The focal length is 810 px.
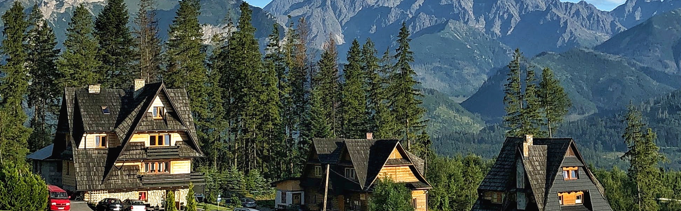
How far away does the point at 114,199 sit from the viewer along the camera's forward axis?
64.9 metres

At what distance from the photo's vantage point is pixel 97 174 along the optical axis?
70.3 meters

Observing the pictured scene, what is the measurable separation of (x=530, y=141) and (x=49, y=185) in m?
41.9

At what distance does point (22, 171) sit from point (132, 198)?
1158 centimetres

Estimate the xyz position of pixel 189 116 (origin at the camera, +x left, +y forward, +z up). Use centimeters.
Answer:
(1372, 7510, -105)

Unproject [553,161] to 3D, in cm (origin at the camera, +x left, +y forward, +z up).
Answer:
(-1802, 6674, -473)

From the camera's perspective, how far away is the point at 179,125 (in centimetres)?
7357

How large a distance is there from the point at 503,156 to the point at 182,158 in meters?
28.4

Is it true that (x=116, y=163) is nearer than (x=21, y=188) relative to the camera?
No

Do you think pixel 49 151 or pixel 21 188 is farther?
pixel 49 151

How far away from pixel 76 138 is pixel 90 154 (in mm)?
2033

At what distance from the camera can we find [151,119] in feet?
236

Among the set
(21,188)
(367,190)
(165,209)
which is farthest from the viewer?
(367,190)

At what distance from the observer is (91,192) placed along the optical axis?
69286 millimetres

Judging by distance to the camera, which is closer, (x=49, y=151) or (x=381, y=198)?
(x=381, y=198)

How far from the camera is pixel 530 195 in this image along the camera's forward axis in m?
65.2

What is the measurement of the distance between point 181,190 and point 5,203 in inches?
809

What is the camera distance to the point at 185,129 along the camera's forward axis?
73.4 meters

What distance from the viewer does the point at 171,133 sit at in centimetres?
7350

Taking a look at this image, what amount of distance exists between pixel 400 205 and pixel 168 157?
26294 millimetres

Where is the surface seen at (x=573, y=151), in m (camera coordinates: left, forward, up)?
(-20.14, 68.07, -4.01)

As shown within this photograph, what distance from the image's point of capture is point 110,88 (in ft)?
259

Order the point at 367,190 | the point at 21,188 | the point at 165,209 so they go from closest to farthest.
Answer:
the point at 21,188 < the point at 165,209 < the point at 367,190
